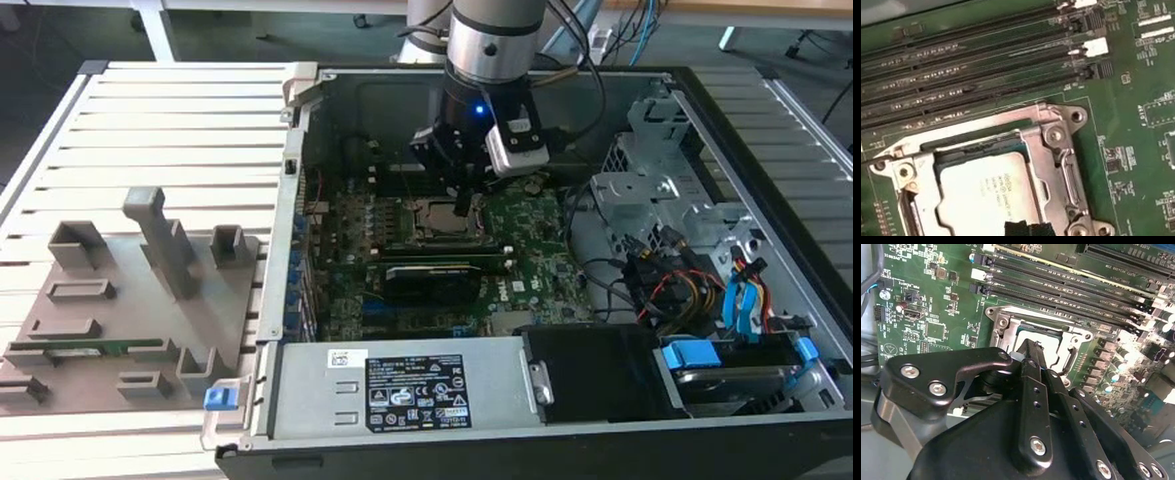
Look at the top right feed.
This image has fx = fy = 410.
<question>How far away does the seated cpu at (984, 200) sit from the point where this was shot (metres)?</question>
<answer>~0.189 metres</answer>
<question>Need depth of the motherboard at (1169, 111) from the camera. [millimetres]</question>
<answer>~192 millimetres</answer>
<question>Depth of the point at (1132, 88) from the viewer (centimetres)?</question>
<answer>~19.0 centimetres</answer>
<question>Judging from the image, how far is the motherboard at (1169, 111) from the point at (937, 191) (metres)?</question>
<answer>~0.113 metres</answer>
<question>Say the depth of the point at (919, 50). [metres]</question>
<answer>~0.185 metres</answer>
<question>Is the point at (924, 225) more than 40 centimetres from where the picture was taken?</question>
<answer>nope</answer>
